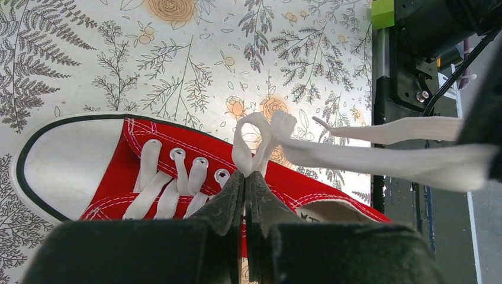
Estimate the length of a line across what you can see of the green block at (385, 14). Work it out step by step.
Real size ~ 2.6 cm
Endpoints: (372, 14), (394, 14)
Size in the image = 394 - 372 = 22 px
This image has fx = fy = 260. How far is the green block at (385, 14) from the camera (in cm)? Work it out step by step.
Depth = focal length * real size / size in the image = 260 * 2.6 / 22 = 30.7 cm
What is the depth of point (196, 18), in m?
0.245
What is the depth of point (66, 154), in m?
0.141
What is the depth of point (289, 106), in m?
0.253
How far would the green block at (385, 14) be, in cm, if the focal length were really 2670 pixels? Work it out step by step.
Depth = focal length * real size / size in the image = 2670 * 2.6 / 22 = 315.5 cm
